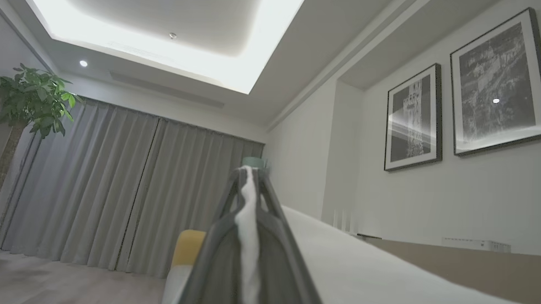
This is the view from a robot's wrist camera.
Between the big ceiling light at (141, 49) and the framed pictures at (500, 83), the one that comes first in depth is the framed pictures.
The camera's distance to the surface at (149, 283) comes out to 2.83 m.
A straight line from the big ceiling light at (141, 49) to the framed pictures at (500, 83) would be 3.04 m long.
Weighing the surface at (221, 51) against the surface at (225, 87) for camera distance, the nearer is the surface at (221, 51).
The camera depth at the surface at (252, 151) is 3.92 m.
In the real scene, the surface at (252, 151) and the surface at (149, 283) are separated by 2.12 m, point to point.
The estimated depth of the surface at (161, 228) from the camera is 3.34 m.
